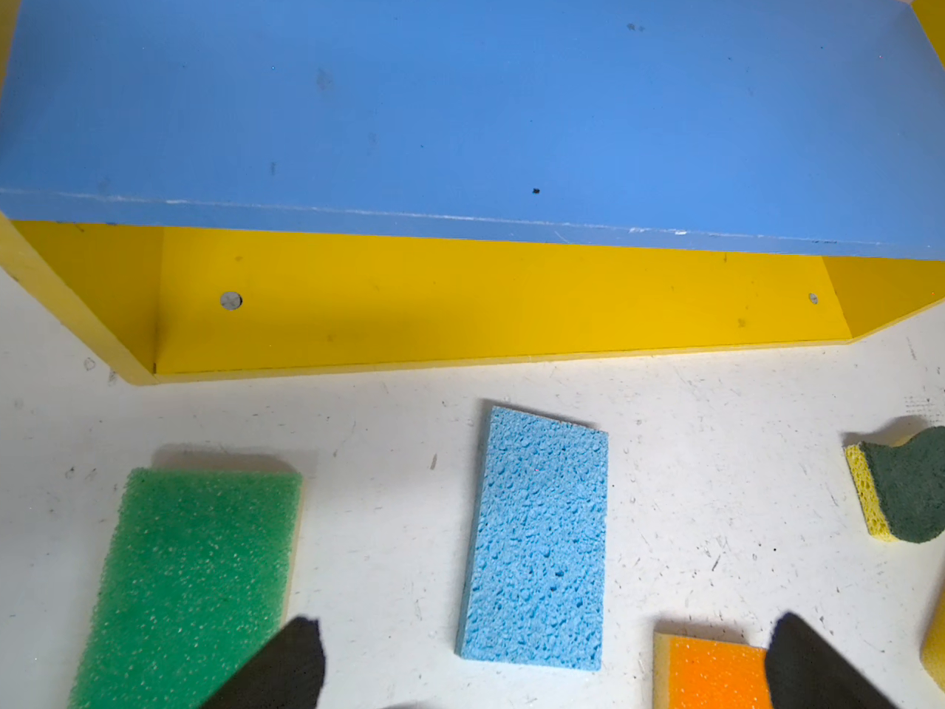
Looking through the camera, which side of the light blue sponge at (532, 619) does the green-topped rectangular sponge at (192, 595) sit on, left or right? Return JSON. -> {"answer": "left"}
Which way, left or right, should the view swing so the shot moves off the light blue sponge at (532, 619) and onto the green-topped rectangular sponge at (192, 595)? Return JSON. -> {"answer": "left"}
